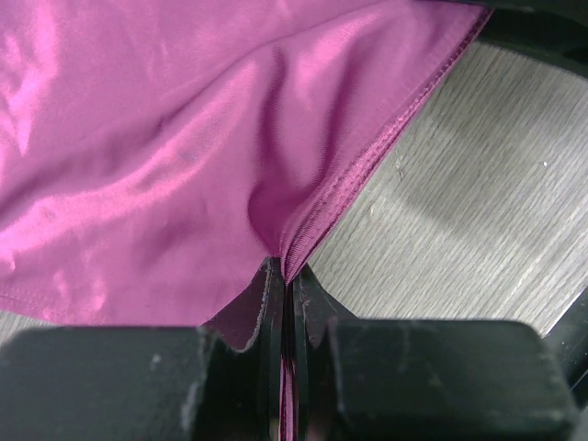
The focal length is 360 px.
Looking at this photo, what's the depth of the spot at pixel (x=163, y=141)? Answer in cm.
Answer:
18.7 cm
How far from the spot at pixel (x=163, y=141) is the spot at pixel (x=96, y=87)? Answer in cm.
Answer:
4.6 cm
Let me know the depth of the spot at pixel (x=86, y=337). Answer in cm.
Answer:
3.4 cm
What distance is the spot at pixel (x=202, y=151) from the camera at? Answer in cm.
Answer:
18.5 cm
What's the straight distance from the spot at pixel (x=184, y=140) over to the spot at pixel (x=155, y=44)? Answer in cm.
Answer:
5.0 cm
